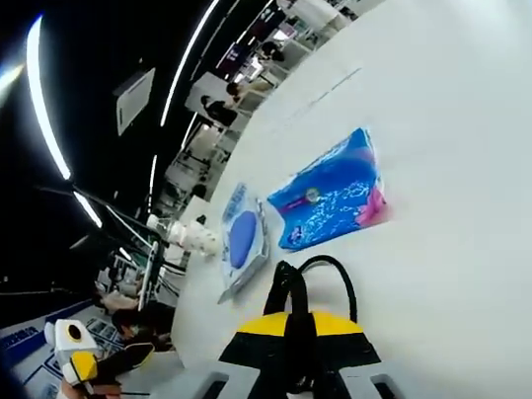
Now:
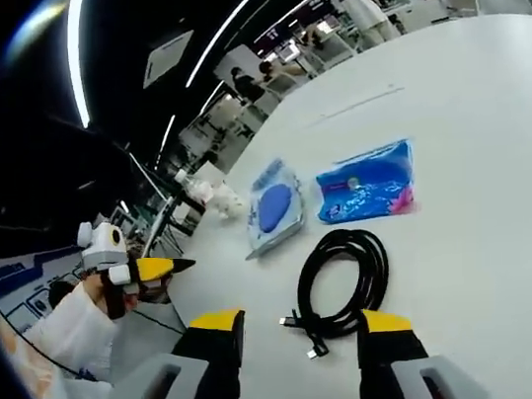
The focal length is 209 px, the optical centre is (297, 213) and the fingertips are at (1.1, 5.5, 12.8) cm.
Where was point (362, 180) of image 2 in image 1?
[322, 189]
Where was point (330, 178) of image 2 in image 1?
[285, 195]
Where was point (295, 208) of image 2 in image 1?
[259, 238]
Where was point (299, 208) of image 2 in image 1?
[262, 237]
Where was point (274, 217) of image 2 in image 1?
[243, 250]
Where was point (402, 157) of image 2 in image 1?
[361, 148]
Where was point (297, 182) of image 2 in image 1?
[259, 206]
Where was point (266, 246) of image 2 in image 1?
[235, 286]
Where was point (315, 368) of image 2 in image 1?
out of view
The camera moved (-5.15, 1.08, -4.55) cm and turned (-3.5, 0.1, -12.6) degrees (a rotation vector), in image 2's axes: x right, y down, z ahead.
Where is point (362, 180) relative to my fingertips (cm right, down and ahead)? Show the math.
Same point in image 1: (322, 189)
Lens distortion: too large to triangulate
Depth by eye ≈ 24.4 cm
Right of the camera ≈ 8.0 cm
Down from the camera ≈ -4.0 cm
From the fingertips = (right, down, depth) − fingertips = (8.0, -4.0, 24.4) − (1.1, 5.5, 12.8) = (6.9, -9.5, 11.6) cm
Between the fingers? no
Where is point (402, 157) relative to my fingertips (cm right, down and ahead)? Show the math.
Same point in image 1: (361, 148)
Lens distortion: too large to triangulate
Depth by eye ≈ 19.9 cm
Right of the camera ≈ 11.3 cm
Down from the camera ≈ -6.0 cm
From the fingertips = (right, down, depth) − fingertips = (11.3, -6.0, 19.9) − (1.1, 5.5, 12.8) = (10.2, -11.5, 7.1) cm
Between the fingers? no
